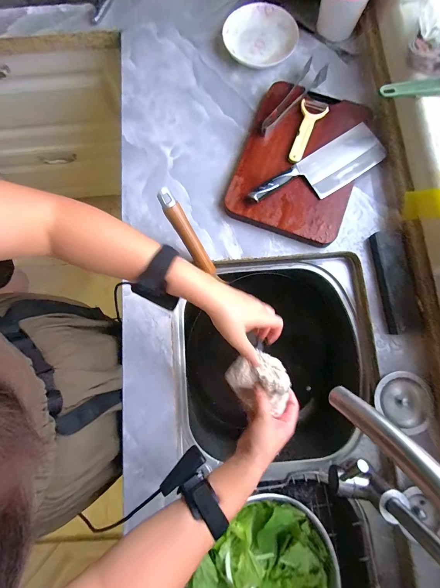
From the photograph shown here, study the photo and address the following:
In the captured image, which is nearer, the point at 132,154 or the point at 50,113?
the point at 132,154

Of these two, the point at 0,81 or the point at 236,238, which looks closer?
the point at 236,238

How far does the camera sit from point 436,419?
1.643 ft

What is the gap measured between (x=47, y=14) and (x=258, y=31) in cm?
54.4

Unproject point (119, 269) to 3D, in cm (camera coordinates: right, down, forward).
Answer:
(-12.9, -3.1, 34.7)

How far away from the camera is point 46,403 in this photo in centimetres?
32.4

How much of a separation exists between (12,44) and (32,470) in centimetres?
98.8

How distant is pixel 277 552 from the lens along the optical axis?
18.90 inches

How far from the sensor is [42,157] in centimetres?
110.3

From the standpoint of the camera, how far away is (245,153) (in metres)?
0.583

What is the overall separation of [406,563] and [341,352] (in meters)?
0.377

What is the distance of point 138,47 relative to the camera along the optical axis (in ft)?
2.266

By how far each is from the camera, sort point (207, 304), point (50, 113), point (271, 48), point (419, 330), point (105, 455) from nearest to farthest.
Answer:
point (207, 304) < point (105, 455) < point (419, 330) < point (271, 48) < point (50, 113)

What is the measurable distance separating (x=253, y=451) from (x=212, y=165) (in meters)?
0.554

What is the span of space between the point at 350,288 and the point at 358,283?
19 mm

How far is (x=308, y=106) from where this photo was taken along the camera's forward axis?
59.1 centimetres

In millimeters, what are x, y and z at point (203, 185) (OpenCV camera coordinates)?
(-35, -235, 588)

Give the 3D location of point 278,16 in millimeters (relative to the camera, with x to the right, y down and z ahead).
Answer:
(142, -674, 658)

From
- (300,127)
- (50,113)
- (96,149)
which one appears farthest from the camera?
(96,149)

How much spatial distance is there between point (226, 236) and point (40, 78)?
2.586 ft

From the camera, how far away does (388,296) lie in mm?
540

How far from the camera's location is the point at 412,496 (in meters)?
0.471
